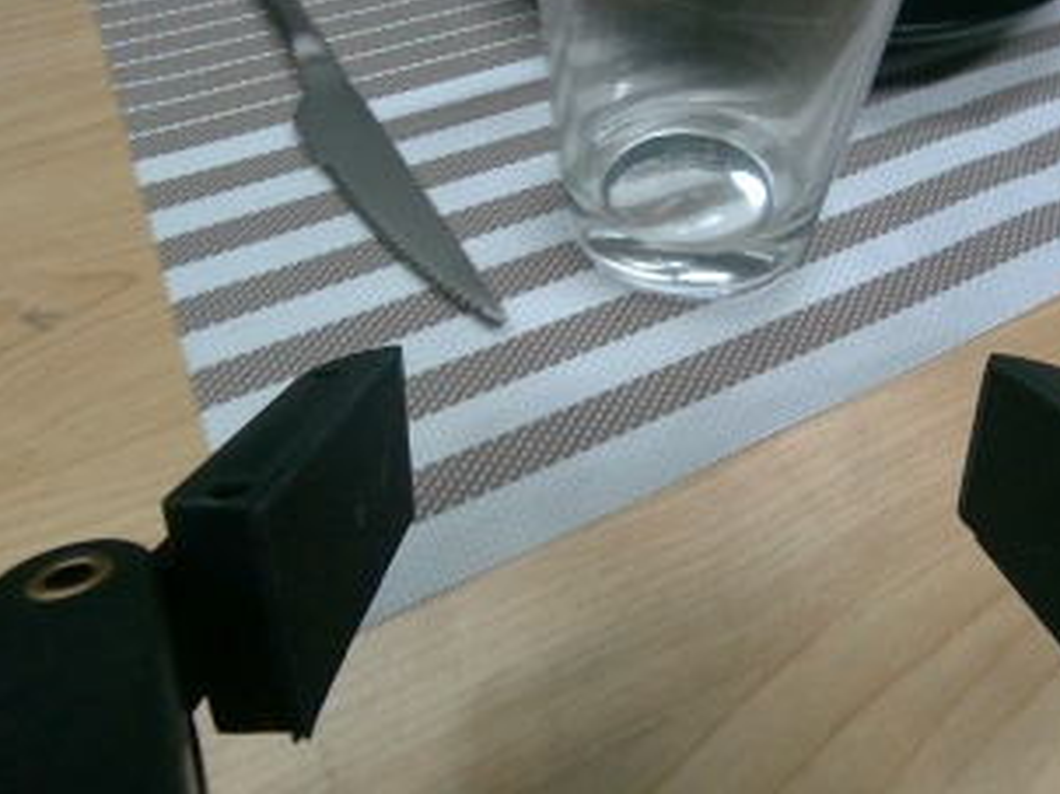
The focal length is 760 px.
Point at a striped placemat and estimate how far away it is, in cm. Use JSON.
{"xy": [998, 218], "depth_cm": 20.2}
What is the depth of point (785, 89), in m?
0.138
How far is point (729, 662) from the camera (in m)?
0.133
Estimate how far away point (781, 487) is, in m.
0.153
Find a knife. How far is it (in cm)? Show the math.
Pixel: (358, 141)
Endpoints: (316, 167), (380, 124)
Apparent size = √((380 - 316)² + (167 - 124)²) = 77 px
True size ≈ 2.2 cm
Depth = focal length · true size / apparent size = 760 · 2.2 / 77 = 21.7 cm
